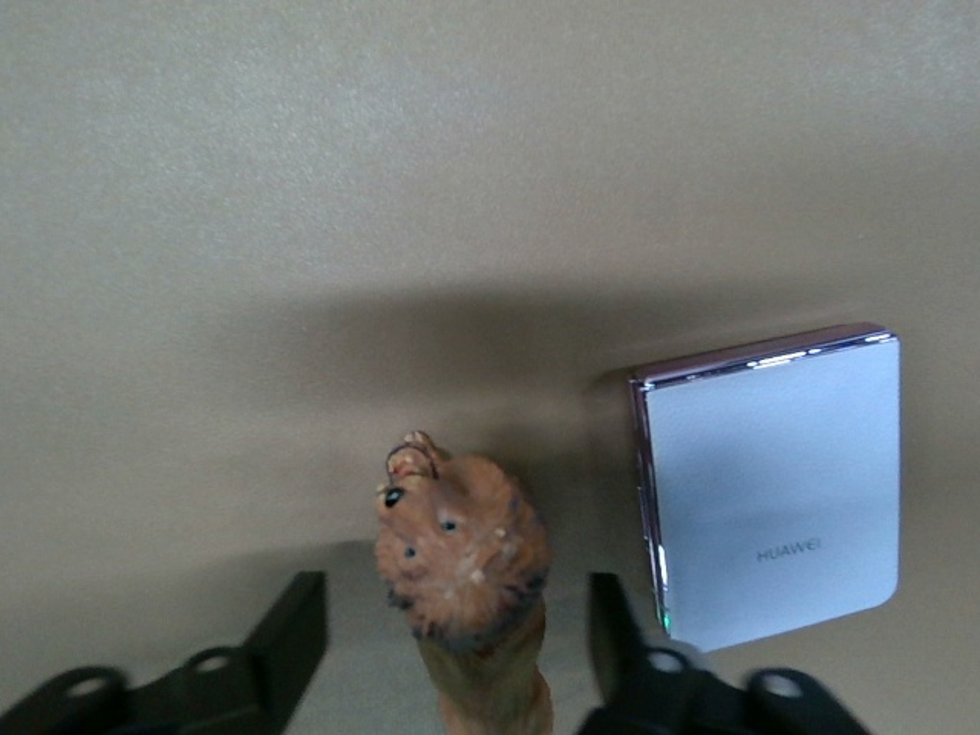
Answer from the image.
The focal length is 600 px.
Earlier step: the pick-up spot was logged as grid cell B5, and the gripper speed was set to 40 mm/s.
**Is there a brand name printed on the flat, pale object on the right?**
Yes, it has a brand name printed on it.

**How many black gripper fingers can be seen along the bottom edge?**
Two fingers

**How far must the arm move sideways so the gripper is aligned with the lion statue at (460, 573)?**
0.4 centimetres to the right

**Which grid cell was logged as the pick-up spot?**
Grid cell B5

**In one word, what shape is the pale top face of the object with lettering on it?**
Square

